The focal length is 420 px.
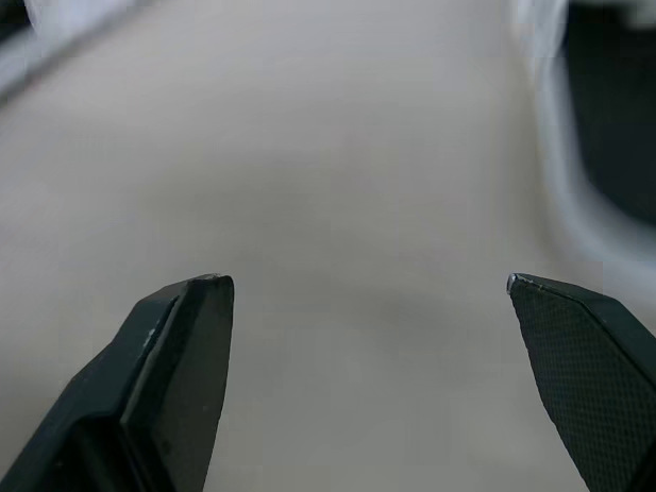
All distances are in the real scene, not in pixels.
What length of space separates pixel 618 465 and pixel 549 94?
18.1cm

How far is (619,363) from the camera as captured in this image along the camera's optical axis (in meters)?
0.063

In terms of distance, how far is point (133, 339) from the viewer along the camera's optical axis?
63 millimetres

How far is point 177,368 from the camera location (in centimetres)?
6.2

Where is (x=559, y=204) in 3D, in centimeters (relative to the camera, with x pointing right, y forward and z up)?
(8.9, 15.6, 1.6)

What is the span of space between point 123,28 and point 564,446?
0.427 m

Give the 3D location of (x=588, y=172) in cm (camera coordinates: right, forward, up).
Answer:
(10.5, 16.3, 2.9)

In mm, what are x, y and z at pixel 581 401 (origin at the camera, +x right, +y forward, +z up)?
(45, 72, -28)

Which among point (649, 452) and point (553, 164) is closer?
point (649, 452)

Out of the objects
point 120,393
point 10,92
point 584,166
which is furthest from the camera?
point 10,92

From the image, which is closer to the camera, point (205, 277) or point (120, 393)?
point (120, 393)

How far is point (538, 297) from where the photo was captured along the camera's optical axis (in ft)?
0.282

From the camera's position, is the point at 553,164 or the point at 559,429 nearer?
the point at 559,429

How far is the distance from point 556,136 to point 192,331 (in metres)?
0.176

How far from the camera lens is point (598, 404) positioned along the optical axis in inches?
2.68

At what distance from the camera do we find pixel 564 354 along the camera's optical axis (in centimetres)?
7.7

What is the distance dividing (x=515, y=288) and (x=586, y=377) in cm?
2.8

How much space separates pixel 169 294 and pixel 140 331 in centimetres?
1.2

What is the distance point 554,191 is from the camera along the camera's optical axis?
160 mm

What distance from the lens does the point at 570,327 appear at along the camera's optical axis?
0.245 feet

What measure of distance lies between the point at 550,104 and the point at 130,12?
36.9cm

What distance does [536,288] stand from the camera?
3.42 inches

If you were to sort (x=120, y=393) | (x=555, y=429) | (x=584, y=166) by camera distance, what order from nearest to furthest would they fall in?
(x=120, y=393)
(x=555, y=429)
(x=584, y=166)
